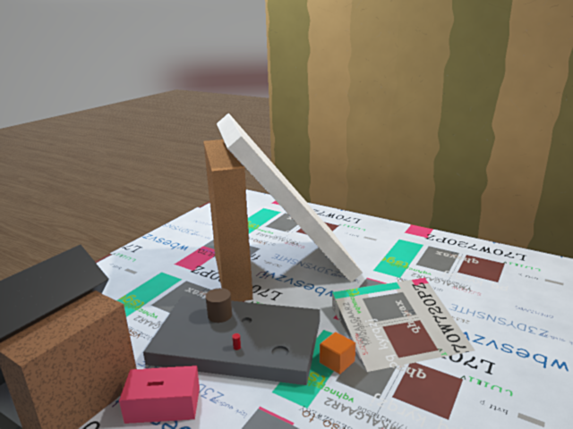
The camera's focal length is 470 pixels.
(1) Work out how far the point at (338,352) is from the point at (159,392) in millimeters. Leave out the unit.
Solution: 164
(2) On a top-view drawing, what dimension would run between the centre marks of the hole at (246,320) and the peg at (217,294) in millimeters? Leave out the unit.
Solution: 32
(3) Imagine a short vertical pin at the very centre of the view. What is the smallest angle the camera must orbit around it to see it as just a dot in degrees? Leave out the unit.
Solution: 66
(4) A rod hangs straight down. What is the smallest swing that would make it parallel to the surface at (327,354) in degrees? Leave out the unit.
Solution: 1
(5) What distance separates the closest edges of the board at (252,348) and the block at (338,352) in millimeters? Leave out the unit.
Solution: 8
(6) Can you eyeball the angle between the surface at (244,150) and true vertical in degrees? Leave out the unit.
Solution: 0
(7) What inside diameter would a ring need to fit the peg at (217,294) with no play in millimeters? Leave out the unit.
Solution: 27
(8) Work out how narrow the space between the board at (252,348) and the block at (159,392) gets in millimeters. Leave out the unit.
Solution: 20
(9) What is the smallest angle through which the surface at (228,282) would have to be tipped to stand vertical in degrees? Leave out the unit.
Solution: 0
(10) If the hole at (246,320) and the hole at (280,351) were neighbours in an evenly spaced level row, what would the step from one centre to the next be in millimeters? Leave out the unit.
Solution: 62
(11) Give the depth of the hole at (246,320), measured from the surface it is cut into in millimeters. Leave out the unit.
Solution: 4
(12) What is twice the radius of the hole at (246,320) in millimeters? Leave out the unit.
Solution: 11
